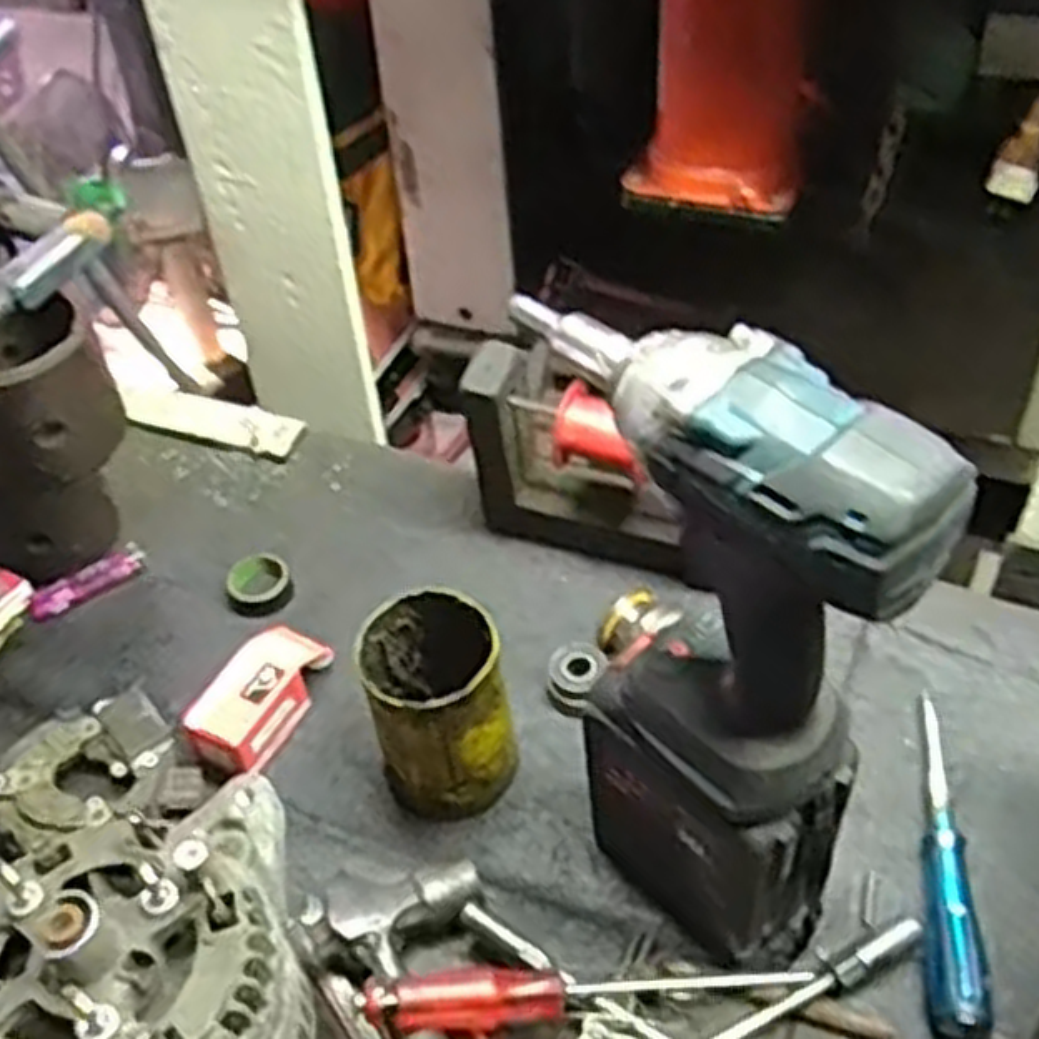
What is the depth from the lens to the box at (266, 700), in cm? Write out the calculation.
Edge pixels: (313, 638), (205, 762)
Physical size across the view ≈ 9.7 cm
Apparent size = √((313 - 205)² + (762 - 638)²) = 164 px
Focal length ≈ 1190 px
Depth = focal length × physical size / apparent size = 1190 × 9.7 / 164 = 70.4 cm
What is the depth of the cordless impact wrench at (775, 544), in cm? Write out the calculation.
Edge pixels: (742, 326), (742, 965)
Physical size across the view ≈ 28.0 cm
Apparent size = 965 - 326 = 639 px
Depth = focal length × physical size / apparent size = 1190 × 28.0 / 639 = 52.1 cm
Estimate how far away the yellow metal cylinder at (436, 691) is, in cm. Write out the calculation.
Edge pixels: (413, 590), (469, 817)
Physical size across the view ≈ 12.7 cm
Apparent size = √((469 - 413)² + (817 - 590)²) = 234 px
Depth = focal length × physical size / apparent size = 1190 × 12.7 / 234 = 64.6 cm
